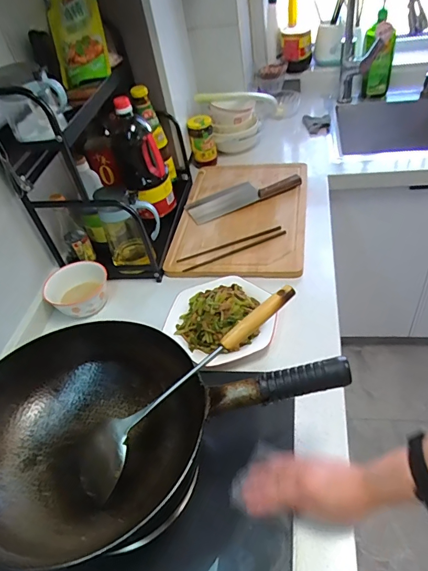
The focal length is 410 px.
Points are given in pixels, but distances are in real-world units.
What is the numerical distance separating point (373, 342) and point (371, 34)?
100.6cm

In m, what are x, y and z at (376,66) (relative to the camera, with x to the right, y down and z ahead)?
(0.480, -0.638, 1.238)

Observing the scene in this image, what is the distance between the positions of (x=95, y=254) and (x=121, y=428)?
0.53 metres

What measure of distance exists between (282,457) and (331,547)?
12.4 centimetres

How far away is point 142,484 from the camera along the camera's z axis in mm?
501

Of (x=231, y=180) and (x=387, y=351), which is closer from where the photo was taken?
(x=231, y=180)

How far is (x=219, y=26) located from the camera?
3.675ft

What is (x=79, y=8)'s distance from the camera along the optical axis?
2.805ft

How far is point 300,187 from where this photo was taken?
1.03 m

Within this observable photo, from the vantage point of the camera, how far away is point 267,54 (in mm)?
1367

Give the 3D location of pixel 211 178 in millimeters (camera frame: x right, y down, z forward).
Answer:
(-4, -279, 1124)

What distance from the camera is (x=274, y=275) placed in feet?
2.72

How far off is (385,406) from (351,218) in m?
0.70

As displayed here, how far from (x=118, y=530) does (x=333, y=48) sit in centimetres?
141.9

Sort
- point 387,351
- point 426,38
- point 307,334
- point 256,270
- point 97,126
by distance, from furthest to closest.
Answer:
1. point 387,351
2. point 426,38
3. point 97,126
4. point 256,270
5. point 307,334

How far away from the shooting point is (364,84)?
4.271ft

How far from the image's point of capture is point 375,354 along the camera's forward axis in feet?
5.18

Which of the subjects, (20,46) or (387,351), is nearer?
(20,46)

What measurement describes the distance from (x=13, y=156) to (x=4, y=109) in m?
0.07

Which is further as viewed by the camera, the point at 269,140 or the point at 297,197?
the point at 269,140

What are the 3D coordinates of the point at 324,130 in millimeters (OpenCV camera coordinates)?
(330, -455, 1248)

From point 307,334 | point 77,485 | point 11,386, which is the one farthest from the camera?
point 307,334

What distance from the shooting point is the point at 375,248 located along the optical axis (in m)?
1.29
